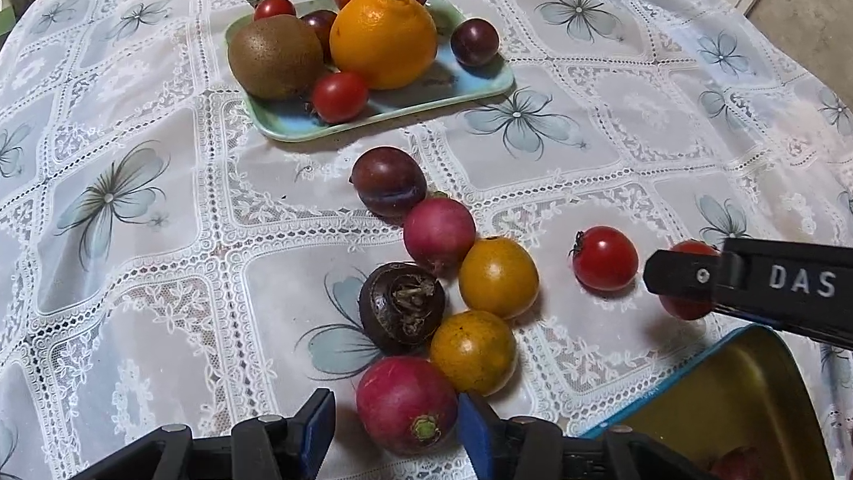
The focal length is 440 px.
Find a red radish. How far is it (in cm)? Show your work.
Pixel: (405, 397)
Edge pixels: (374, 365), (436, 442)
Span in the image = √((436 - 374)² + (442 - 365)²) = 99 px
Physical span ≈ 3.7 cm
Distance from the camera = focal length · physical span / span in the image = 440 · 3.7 / 99 = 16.4 cm
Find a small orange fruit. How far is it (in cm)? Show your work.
Pixel: (497, 272)
Edge pixels: (461, 265), (538, 288)
Span in the image = √((538 - 461)² + (288 - 265)²) = 80 px
Physical span ≈ 3.7 cm
Distance from the camera = focal length · physical span / span in the image = 440 · 3.7 / 80 = 20.4 cm
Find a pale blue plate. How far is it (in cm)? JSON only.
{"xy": [448, 83], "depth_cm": 28.3}
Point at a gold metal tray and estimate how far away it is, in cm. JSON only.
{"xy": [743, 392], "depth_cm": 20.8}
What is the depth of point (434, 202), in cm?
20.7
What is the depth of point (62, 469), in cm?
16.6
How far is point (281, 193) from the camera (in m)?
0.227
